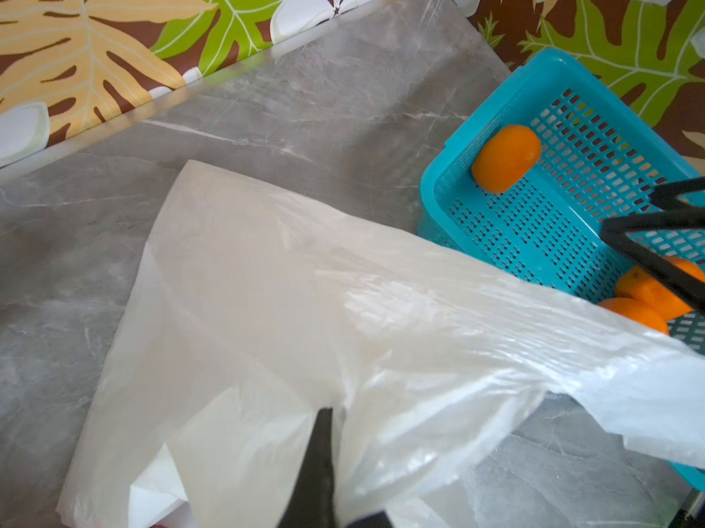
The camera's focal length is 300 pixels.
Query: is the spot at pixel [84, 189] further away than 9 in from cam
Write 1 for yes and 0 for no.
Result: 1
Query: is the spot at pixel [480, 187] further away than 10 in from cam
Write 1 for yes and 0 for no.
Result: 1
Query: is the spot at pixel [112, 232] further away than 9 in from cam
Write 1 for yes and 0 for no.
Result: 1
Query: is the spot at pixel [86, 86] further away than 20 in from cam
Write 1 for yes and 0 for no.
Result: 0
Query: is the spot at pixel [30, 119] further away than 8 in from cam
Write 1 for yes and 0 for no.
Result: 1
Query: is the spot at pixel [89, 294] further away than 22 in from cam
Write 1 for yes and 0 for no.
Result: 0
